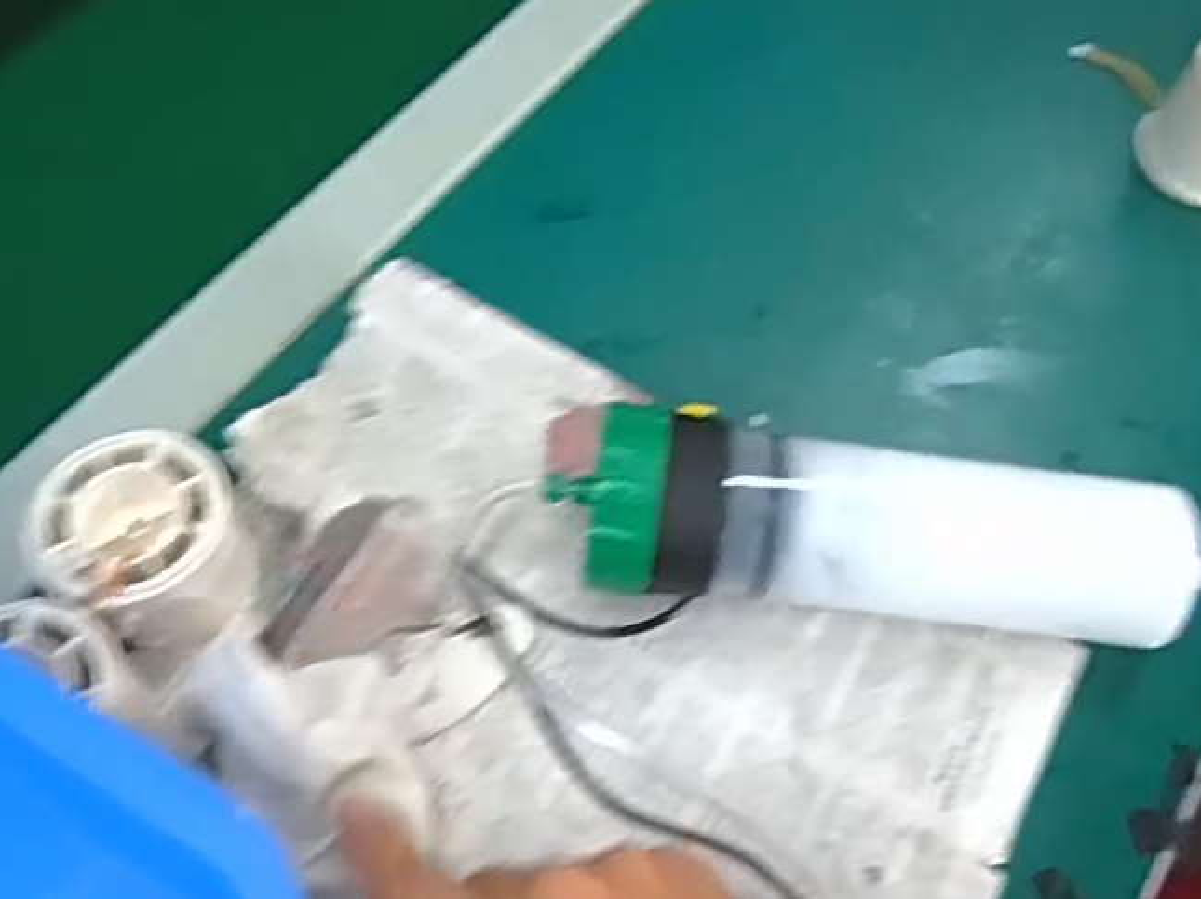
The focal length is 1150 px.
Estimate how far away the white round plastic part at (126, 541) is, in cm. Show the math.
Opposite edges: (20, 542), (253, 542)
Actual size ≈ 7.3 cm
Size in the image = 253 - 20 = 233 px
Distance = focal length * actual size / size in the image = 1150 * 7.3 / 233 = 36.0 cm
